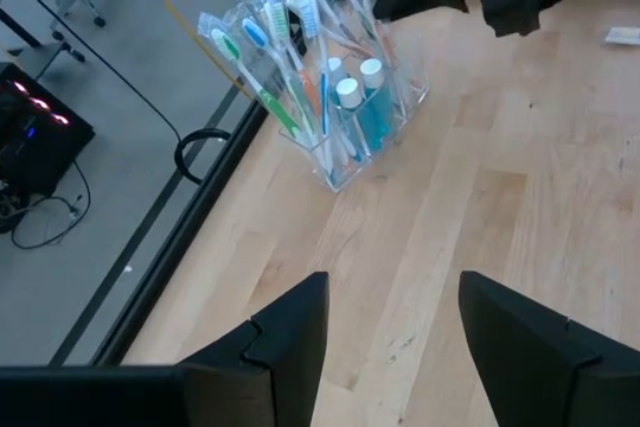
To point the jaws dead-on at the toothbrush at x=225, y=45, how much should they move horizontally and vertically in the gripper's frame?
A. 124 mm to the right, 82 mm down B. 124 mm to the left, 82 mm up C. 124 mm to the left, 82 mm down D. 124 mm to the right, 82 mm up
B. 124 mm to the left, 82 mm up

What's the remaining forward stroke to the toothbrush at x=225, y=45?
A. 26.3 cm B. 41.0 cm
A. 26.3 cm

